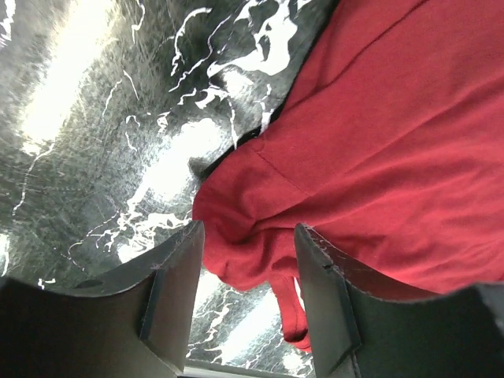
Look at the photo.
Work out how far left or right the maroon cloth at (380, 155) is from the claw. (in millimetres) Right 96 mm.
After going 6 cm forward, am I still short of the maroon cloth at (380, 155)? Yes.
